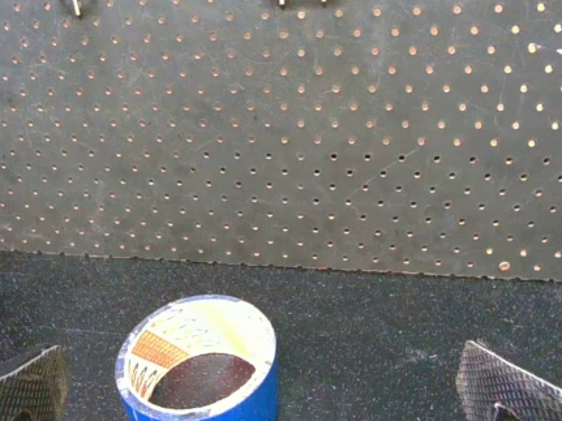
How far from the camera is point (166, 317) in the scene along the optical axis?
25.8 centimetres

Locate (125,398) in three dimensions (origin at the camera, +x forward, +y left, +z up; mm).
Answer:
(209, 78, -95)

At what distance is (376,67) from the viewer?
307 millimetres

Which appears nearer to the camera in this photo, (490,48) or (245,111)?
(490,48)

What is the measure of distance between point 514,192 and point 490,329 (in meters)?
0.104

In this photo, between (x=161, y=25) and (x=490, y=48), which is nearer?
(x=490, y=48)

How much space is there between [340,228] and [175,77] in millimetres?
181

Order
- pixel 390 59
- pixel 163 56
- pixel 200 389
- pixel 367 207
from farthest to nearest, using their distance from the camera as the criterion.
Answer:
pixel 367 207, pixel 163 56, pixel 390 59, pixel 200 389

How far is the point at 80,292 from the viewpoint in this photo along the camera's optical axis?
36.2 cm

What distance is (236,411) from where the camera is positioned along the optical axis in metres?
0.205

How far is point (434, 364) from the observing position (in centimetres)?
28.9

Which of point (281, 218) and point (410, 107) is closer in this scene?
point (410, 107)

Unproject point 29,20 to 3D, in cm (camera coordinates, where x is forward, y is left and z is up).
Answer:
(32.6, 19.7, 14.9)

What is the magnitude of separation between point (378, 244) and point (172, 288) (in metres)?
0.180

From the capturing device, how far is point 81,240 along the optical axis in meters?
0.405

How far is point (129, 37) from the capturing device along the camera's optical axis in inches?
12.65

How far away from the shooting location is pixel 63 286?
1.214 ft

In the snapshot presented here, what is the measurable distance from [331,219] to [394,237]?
0.054 meters

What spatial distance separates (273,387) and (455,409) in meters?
0.113

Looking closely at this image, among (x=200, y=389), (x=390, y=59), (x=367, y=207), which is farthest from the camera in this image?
(x=367, y=207)

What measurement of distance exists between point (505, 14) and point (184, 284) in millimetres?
310

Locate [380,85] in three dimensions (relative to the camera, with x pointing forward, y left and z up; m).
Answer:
(0.311, -0.071, 0.090)

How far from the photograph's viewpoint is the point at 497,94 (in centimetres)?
30.4
